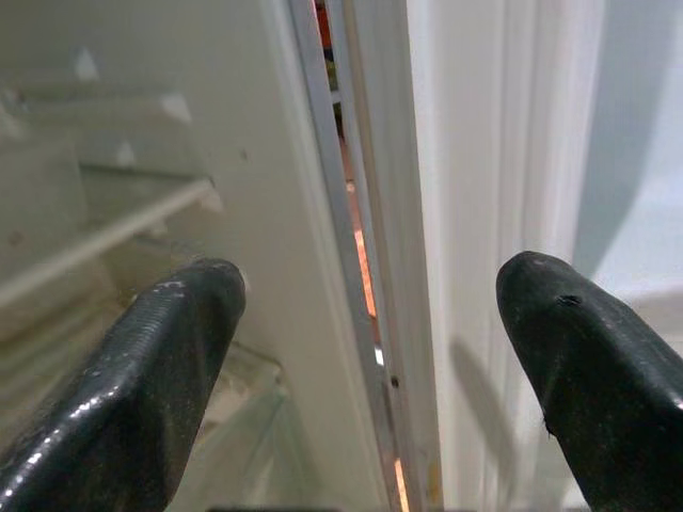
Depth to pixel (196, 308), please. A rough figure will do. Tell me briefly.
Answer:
The depth is 0.07m.
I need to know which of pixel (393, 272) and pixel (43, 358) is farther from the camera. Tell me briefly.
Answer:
Pixel (43, 358) is more distant.
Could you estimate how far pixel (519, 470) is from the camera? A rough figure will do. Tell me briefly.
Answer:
Roughly 0.25m from the viewpoint.
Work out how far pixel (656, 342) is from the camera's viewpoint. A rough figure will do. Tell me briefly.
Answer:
The camera is 0.06m from pixel (656, 342).
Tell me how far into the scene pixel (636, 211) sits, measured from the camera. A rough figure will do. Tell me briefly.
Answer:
Close to 0.22m.
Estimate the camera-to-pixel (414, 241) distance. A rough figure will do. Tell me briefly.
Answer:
Depth: 0.24m.
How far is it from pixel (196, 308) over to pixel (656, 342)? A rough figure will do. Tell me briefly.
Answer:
They're about 0.07m apart.
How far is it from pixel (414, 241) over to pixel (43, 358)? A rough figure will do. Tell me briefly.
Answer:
About 0.38m.
